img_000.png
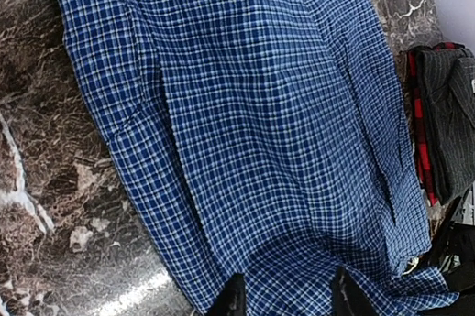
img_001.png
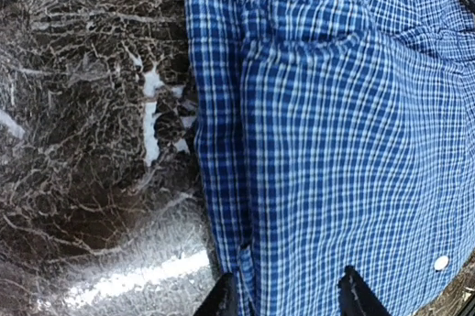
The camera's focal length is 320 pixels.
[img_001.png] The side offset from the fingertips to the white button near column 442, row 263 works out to 13 centimetres right.
